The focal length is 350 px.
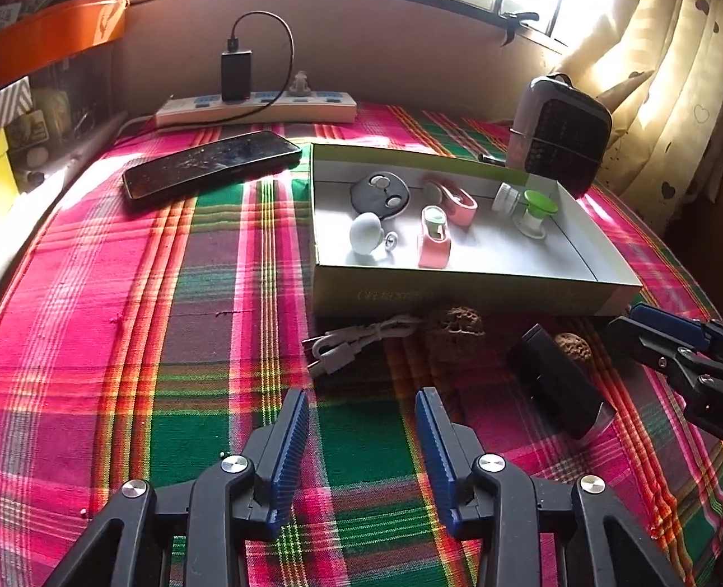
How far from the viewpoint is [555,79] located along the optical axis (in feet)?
0.993

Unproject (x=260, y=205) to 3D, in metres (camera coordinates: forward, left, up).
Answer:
(0.243, 0.075, 0.066)

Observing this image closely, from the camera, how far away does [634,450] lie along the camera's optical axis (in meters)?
0.141

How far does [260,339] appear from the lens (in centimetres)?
16.3

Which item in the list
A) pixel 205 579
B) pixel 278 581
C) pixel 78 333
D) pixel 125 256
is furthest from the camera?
pixel 125 256

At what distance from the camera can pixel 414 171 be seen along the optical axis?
27.4 cm

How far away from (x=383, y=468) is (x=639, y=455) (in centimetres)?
15.9

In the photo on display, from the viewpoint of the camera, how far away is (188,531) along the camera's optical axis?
1.98 inches

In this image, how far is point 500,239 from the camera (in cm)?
25.8

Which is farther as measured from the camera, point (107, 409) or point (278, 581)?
point (107, 409)

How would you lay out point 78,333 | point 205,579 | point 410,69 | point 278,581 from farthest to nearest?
point 410,69, point 78,333, point 278,581, point 205,579

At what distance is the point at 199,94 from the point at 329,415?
0.559 metres

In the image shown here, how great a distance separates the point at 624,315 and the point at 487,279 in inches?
6.43

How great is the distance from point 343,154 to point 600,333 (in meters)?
0.237

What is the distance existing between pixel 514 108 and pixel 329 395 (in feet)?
2.243

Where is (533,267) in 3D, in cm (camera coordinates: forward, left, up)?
(24.2, -13.2, 2.1)

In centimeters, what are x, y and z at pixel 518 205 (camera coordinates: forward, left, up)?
(29.4, -14.8, 8.4)

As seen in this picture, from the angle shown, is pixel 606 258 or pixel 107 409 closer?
pixel 107 409

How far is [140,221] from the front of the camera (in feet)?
0.703

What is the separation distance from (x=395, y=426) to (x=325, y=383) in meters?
0.037

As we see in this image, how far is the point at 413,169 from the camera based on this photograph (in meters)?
0.274

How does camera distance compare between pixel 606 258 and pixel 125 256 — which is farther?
pixel 606 258

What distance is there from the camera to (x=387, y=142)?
365 mm
